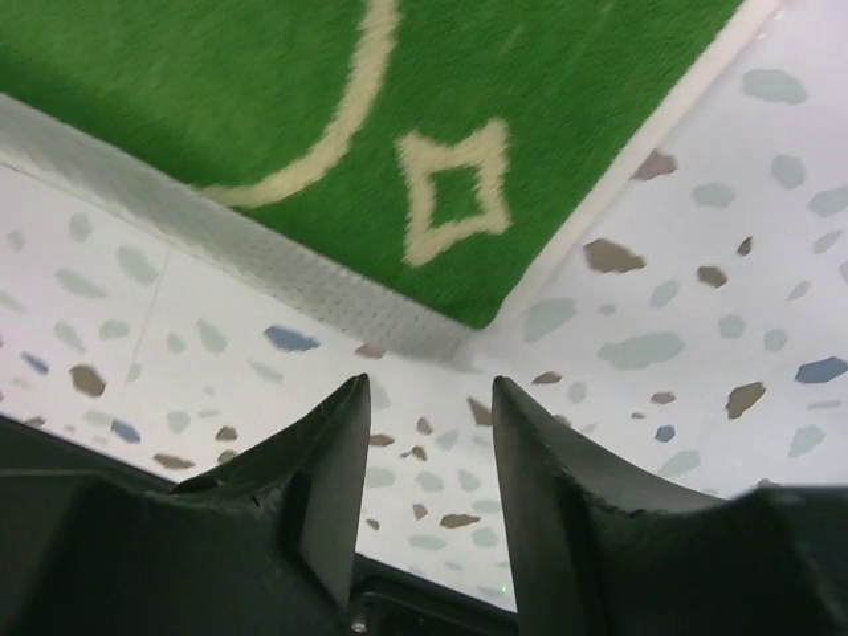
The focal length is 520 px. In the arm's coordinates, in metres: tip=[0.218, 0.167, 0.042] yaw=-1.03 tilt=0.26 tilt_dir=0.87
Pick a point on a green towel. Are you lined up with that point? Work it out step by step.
Green towel: at (437, 133)
Going straight down, the gripper lands at: (439, 316)
Error right in the picture ≈ 0.000 m
Error up in the picture ≈ 0.063 m
Picture right, in the arm's axes = (cos(yaw), sin(yaw)) = (cos(-1.03), sin(-1.03)) = (0.515, -0.857)
Picture up, in the arm's axes = (-sin(yaw), cos(yaw)) = (0.857, 0.515)
Move = error right × picture right + error up × picture up = 0.000 × (0.515, -0.857) + 0.063 × (0.857, 0.515) = (0.054, 0.032) m
New position = tip + move = (0.218, 0.167) + (0.054, 0.032) = (0.272, 0.199) m
Distance to move = √(0.054² + 0.032²) = 0.063 m
Lined up (within 0.02 m)? 0.063 ≥ 0.02, so no
